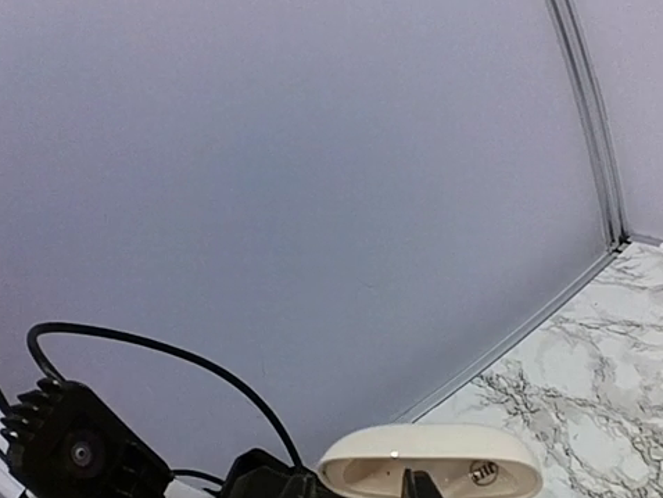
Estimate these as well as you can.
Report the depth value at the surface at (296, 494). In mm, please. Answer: 82 mm
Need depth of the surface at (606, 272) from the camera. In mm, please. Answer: 629 mm
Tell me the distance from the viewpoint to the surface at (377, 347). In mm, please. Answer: 583 mm
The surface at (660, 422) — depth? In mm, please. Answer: 380 mm
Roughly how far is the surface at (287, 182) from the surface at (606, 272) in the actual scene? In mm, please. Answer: 482 mm
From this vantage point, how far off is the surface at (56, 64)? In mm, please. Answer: 390 mm
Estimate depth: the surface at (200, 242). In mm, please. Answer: 479 mm
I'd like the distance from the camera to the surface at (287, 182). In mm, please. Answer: 504 mm
